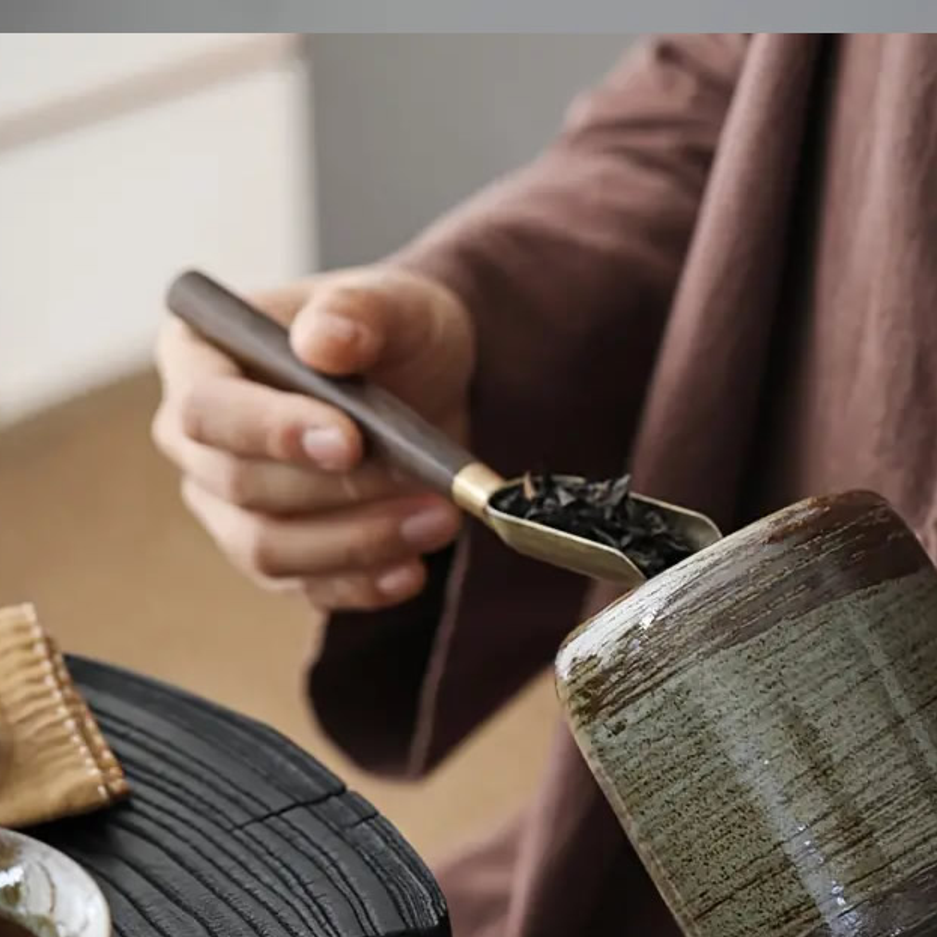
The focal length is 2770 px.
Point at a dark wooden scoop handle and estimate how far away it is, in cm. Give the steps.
Position in the image: (298, 376)
Endpoints: (172, 286), (457, 473)
Apparent size = √((457 − 172)² + (473 − 286)²) = 341 px
Real size ≈ 8.7 cm
Distance from the camera = focal length × real size / apparent size = 2770 × 8.7 / 341 = 70.7 cm
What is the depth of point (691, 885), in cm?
56.2
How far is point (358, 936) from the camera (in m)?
0.571
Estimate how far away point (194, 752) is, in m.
0.626
